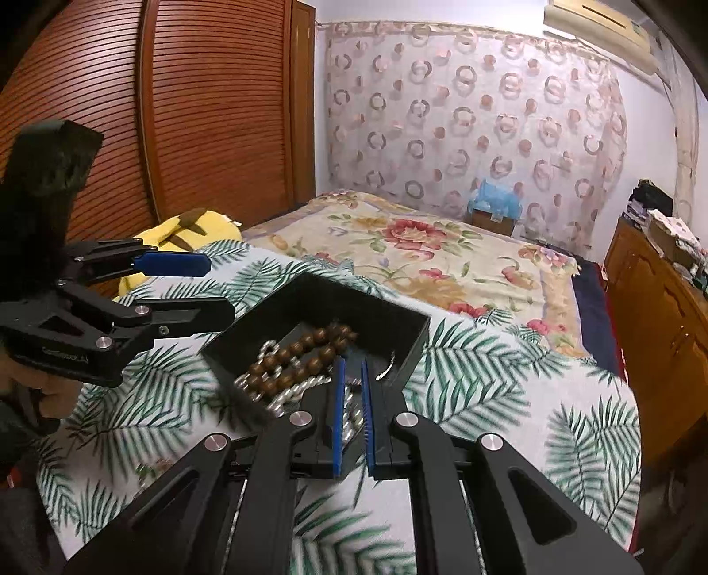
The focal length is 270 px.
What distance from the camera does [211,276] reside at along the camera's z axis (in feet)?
1.168

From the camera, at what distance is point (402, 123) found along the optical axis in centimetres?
168.3

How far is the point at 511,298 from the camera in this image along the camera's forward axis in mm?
774

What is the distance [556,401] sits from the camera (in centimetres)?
19.0

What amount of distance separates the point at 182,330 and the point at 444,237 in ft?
3.726

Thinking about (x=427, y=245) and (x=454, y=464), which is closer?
(x=454, y=464)

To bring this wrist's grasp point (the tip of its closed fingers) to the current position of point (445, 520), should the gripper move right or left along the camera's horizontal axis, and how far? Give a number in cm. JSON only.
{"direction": "right", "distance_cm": 1.9}

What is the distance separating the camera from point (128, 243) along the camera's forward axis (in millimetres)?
148

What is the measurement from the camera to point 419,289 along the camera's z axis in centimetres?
79.7

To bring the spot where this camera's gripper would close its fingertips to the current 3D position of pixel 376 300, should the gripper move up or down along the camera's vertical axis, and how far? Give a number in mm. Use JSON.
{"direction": "up", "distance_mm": 35}

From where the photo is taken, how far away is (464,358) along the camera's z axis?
0.791 ft

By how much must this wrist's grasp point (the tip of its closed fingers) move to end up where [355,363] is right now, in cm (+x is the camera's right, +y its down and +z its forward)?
(0.2, 2.1, 10.8)

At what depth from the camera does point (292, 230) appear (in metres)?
1.024

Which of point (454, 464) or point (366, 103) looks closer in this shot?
point (454, 464)

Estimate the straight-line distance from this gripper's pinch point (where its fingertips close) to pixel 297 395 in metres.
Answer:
0.095

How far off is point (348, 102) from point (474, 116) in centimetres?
97.2

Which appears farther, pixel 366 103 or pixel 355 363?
pixel 366 103

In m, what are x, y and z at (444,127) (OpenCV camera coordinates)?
(0.648, -1.206, 1.570)

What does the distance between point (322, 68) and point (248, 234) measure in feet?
5.853

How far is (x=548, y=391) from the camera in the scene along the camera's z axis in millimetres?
200

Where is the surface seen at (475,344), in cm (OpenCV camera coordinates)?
(12.3, 4.6, 25.2)

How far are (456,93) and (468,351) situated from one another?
1.941m

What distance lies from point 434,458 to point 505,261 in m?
1.107

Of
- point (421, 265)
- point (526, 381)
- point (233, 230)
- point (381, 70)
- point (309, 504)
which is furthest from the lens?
point (381, 70)

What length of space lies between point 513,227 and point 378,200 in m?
0.961

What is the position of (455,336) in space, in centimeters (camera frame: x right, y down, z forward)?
(10.5, 3.9, 26.2)

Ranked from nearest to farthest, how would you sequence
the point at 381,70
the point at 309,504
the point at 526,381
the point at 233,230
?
the point at 309,504
the point at 526,381
the point at 233,230
the point at 381,70
